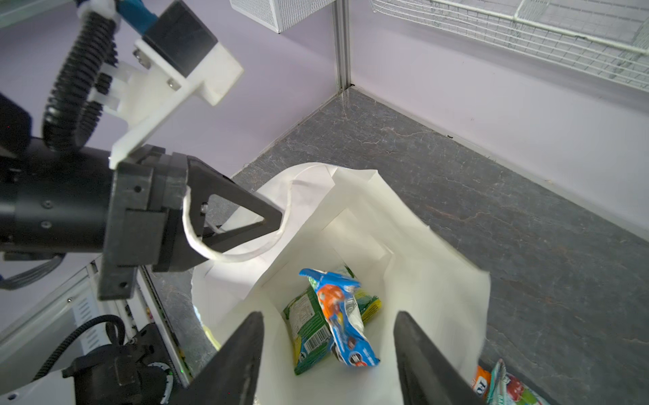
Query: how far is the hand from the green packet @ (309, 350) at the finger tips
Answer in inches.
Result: 9.1
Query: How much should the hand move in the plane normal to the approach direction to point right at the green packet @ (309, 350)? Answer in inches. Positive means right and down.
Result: -0.9, 7.9
